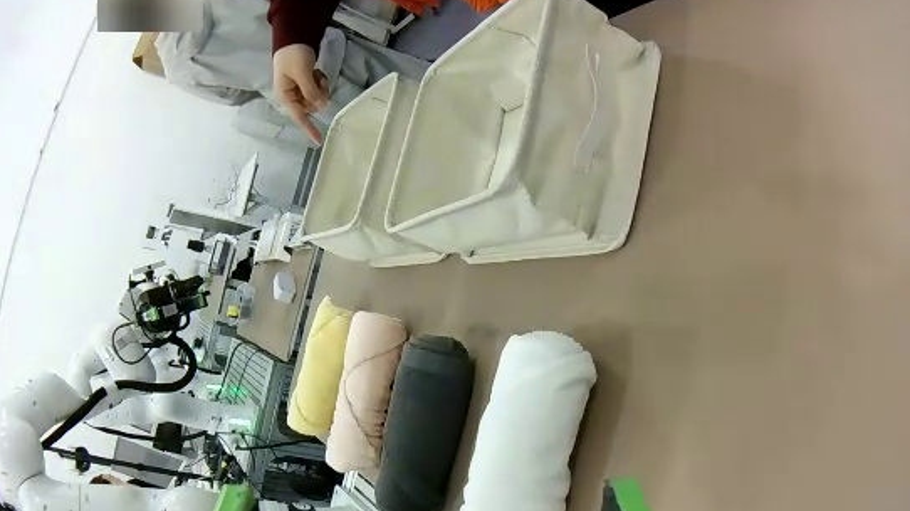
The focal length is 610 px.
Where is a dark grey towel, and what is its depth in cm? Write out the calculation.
Position in the image: (435, 372)
Edge pixels: (387, 423), (461, 438)
Apparent size = √((461 - 387)² + (438 - 423)²) = 76 px
True size ≈ 8.2 cm
Distance from the camera = focal length × true size / apparent size = 610 × 8.2 / 76 = 65.8 cm
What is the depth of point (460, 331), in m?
0.724
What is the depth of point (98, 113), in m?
4.266
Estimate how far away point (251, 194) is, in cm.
391.8
